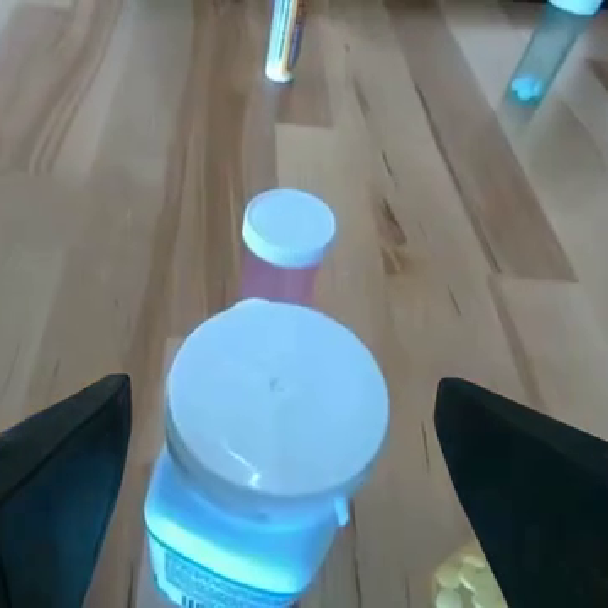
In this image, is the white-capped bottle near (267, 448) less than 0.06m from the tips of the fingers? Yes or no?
Yes.

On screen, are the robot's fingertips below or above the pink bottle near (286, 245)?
Below.

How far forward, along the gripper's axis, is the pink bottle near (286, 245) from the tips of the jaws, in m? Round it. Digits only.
0.05

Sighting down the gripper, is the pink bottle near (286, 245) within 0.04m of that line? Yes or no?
Yes.

